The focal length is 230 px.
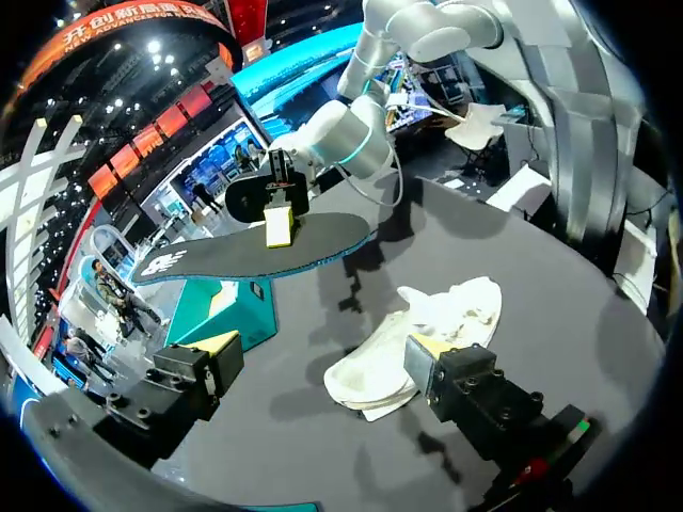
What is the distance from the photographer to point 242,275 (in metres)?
0.165

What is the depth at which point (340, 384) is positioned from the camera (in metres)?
0.234

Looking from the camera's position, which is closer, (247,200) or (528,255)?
(247,200)

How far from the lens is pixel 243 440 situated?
1.029 ft

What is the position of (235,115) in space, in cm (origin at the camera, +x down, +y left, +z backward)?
(-371.7, 262.9, -475.3)

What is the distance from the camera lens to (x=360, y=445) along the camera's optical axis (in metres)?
0.246

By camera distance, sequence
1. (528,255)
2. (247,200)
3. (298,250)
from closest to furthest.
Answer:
1. (298,250)
2. (247,200)
3. (528,255)

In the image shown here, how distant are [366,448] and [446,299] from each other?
24.8cm

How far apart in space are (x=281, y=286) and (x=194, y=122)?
637.3cm

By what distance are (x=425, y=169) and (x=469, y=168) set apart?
517 millimetres

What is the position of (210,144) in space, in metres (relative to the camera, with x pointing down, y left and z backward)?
(-2.884, 3.208, -4.726)

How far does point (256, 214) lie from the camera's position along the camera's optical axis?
28.5cm

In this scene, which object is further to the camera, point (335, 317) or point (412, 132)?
point (412, 132)

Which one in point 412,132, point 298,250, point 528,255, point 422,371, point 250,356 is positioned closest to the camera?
point 422,371

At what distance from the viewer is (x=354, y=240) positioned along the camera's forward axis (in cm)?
19.0

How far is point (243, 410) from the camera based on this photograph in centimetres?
37.4

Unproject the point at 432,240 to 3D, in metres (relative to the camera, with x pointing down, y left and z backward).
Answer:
(-0.034, -0.224, -0.480)

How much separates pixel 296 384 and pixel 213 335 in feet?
0.738

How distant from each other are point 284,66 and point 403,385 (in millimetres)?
2494

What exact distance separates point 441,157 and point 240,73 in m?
2.382

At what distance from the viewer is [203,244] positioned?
0.211 m

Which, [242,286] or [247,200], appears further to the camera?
[242,286]

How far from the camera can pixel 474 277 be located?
14.08 inches
